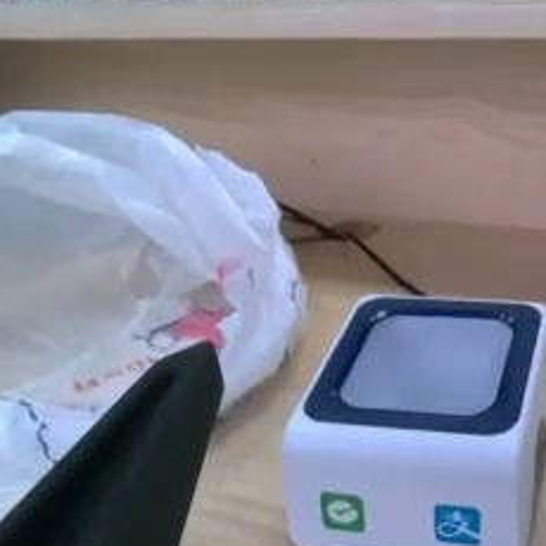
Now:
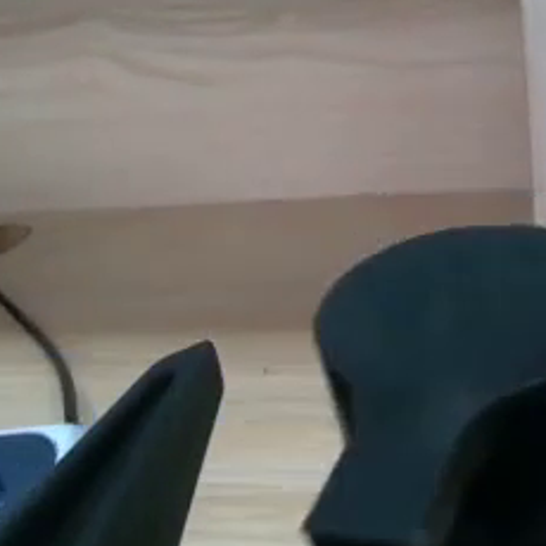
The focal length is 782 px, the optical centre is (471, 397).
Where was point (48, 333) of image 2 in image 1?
[412, 290]
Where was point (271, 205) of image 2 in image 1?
out of view
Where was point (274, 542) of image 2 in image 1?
out of view
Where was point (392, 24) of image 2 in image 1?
out of view
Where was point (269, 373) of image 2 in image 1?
out of view
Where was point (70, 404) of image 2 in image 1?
hidden
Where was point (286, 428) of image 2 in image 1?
out of view
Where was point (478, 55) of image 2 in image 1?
out of view
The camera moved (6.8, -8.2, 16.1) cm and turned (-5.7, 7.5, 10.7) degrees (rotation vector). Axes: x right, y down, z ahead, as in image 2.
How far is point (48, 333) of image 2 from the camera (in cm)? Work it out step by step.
In image 1: (412, 290)
Lens distortion: small
With the camera's turn undone = (412, 290) rotated by (5.7, -7.5, -10.7) degrees = (279, 230)
Shift in x = 279 − 48 = 231 px
Pixels from centre = 279 − 471 = -192 px
Depth = (focal length × move right − pixels from centre × move ahead) ÷ shift = (782 × 6.8 − (-192) × 16.1) ÷ 231 = (5317.6 − (-3091.2)) ÷ 231 = 8408.8 ÷ 231 = 36.4 cm
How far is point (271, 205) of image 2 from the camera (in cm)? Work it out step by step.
In image 1: out of view, so can't triangulate
Estimated depth ≈ 42.9 cm
